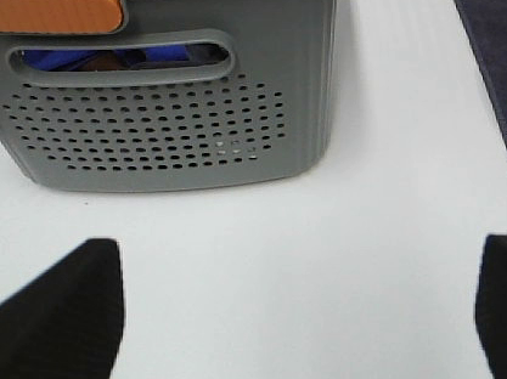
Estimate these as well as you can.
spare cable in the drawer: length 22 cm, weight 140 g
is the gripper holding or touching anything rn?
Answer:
No, the gripper looks open and empty.
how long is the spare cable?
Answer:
22 cm
Should the jaws be shifted right to match up with the basket at column 174, row 117? True or false?
Answer:
False.
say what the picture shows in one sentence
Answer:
A grey perforated plastic basket sits on a white surface, with dark gripper fingers showing at the bottom corners.
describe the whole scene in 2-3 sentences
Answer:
A grey plastic basket with rows of small holes and a wide handle opening stands on a white surface at the upper left. Something orange is at its top edge and something blue shows through the handle opening. Two dark gripper fingers come in at the lower left and right, and there's a dark strip at the upper right.
Along the gripper's pointing direction, how far is the fingertip plane from the basket at column 174, row 117? I need it in cm. Digits only.
Answer:
24.4
